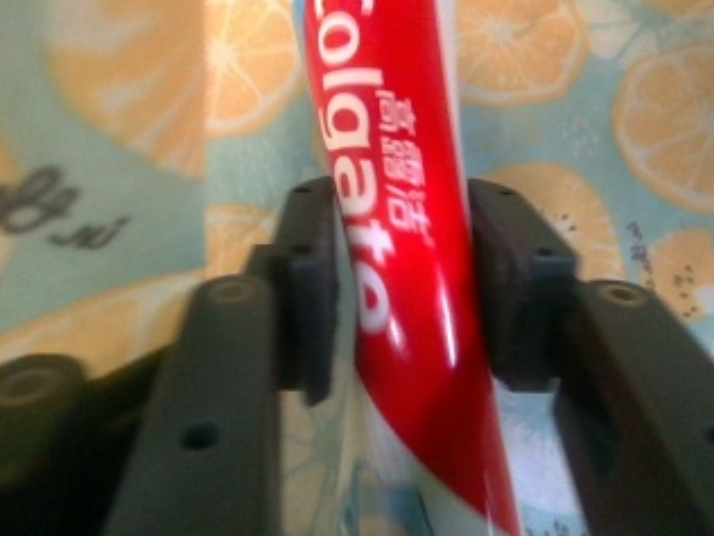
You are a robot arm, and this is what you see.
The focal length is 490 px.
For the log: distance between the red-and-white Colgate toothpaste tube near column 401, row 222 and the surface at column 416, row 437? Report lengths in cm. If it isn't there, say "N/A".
3.8 cm.
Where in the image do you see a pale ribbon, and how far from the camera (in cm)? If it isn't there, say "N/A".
N/A
